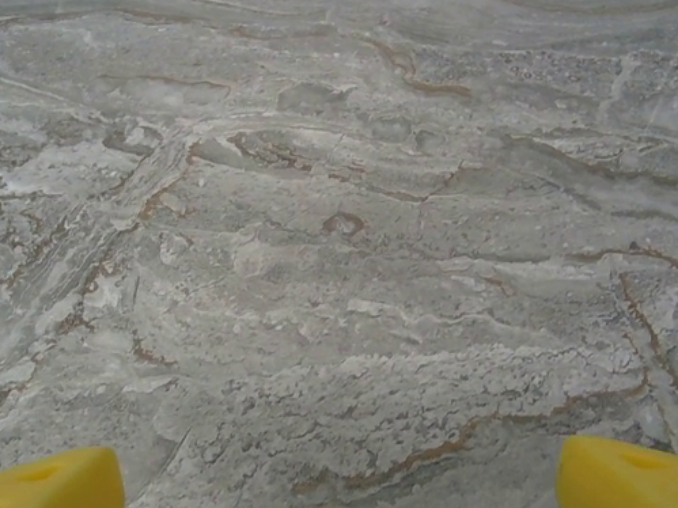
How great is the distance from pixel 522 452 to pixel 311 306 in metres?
0.08

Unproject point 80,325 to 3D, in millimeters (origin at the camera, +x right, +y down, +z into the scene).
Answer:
(-85, 23, 172)

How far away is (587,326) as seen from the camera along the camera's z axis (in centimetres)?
16.6

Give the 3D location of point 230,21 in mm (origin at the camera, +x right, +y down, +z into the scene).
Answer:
(-57, -123, 280)

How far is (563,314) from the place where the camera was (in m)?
0.17

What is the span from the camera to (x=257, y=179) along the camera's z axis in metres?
0.21

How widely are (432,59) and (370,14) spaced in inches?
1.99

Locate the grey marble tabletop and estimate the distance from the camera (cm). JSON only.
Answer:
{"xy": [330, 211], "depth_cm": 19.9}

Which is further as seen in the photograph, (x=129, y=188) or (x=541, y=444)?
(x=129, y=188)

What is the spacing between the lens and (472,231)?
19.1 cm

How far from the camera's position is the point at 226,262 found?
0.19 meters

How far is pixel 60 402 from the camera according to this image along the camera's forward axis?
0.16 metres

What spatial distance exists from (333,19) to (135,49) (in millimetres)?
102

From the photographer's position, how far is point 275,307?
0.17m

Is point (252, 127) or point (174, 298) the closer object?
point (174, 298)

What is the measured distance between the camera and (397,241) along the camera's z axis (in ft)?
0.62

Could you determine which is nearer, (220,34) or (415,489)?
(415,489)

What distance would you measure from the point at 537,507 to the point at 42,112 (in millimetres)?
250
